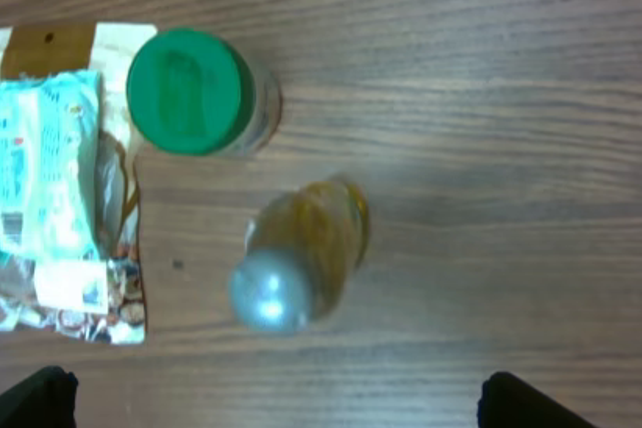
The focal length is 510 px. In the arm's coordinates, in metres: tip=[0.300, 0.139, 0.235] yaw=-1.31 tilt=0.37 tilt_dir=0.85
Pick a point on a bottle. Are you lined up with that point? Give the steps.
Bottle: pixel (202, 89)
Spot straight below the gripper: (368, 221)
Gap right in the picture ≈ -0.082 m
Gap up in the picture ≈ 0.075 m
Picture right, in the arm's axes = (cos(yaw), sin(yaw)) = (cos(-1.31), sin(-1.31)) = (0.258, -0.966)
Picture up, in the arm's axes = (-sin(yaw), cos(yaw)) = (0.966, 0.258)
Move = gap right × picture right + gap up × picture up = -0.082 × (0.258, -0.966) + 0.075 × (0.966, 0.258) = (0.051, 0.099) m
Goal = tip + move = (0.300, 0.139) + (0.051, 0.099) = (0.351, 0.238) m
Length of the move = √(0.051² + 0.099²) = 0.111 m
Lined up (within 0.02 m)? 0.111 ≥ 0.02, so no
